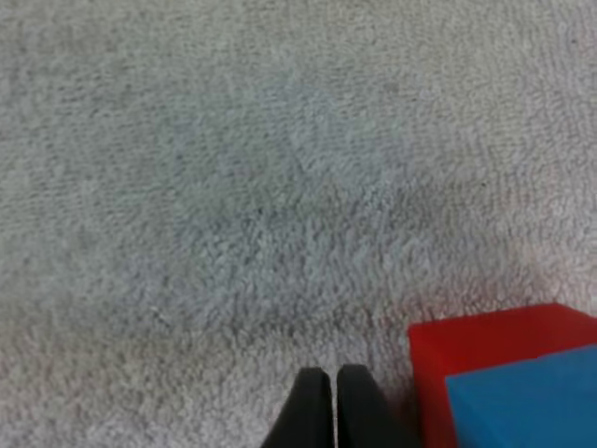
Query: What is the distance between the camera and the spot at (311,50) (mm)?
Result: Maybe 136 millimeters.
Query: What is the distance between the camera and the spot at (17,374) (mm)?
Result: Maybe 140 millimeters.
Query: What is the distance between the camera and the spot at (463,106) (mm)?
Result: Maybe 136 millimeters.
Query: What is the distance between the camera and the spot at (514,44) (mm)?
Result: Maybe 136 millimeters.
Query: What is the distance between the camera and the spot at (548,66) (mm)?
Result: Maybe 136 millimeters.
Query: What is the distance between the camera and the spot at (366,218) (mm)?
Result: Maybe 138 millimeters.
